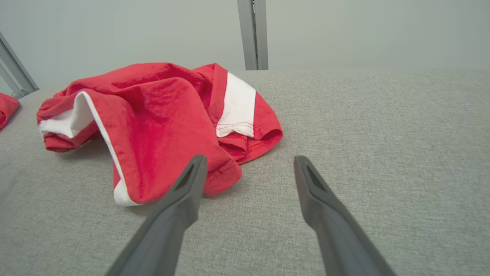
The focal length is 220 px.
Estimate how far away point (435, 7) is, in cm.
50.8
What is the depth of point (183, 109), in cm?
22.0
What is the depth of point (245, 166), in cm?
21.0
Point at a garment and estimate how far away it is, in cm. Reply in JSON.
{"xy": [157, 118], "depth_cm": 22.8}
